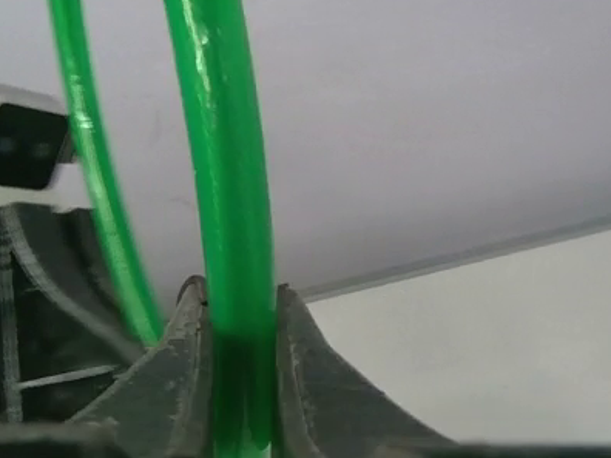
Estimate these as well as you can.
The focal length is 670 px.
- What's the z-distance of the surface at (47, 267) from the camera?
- Roughly 0.256 metres.
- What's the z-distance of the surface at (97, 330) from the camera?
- Roughly 0.244 metres.
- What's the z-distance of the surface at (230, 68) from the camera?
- Roughly 0.095 metres.
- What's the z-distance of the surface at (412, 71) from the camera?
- Roughly 0.660 metres.
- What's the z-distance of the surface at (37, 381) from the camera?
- Roughly 0.250 metres.
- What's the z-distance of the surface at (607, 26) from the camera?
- Roughly 0.677 metres.
